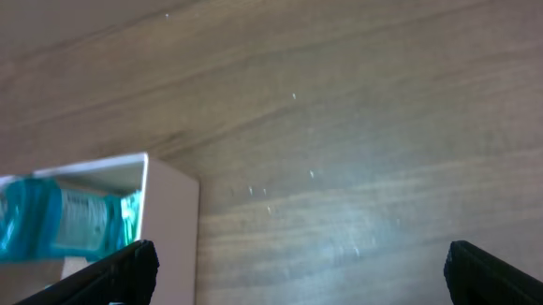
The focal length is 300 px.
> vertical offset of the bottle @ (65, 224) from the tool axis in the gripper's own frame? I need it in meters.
down 0.12 m
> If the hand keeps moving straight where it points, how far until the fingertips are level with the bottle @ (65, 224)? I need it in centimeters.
16 cm
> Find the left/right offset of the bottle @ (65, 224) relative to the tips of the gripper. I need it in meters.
left 0.23 m
